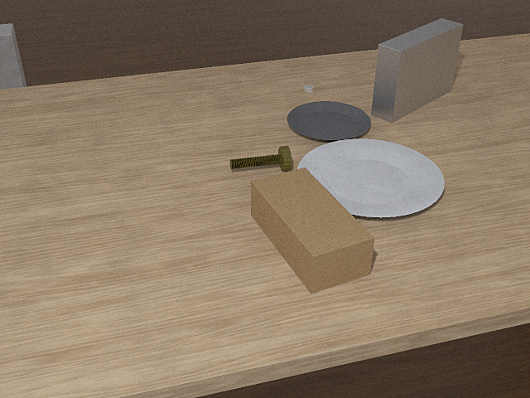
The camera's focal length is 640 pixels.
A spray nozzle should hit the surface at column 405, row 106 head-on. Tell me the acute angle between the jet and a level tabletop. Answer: About 0°.
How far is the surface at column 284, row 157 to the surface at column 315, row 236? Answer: About 237 mm.
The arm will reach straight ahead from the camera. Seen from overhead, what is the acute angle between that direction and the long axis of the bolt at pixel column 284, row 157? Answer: About 77°.
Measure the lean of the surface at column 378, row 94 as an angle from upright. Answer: About 0°.
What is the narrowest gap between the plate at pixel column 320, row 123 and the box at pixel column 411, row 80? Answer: About 20 mm.
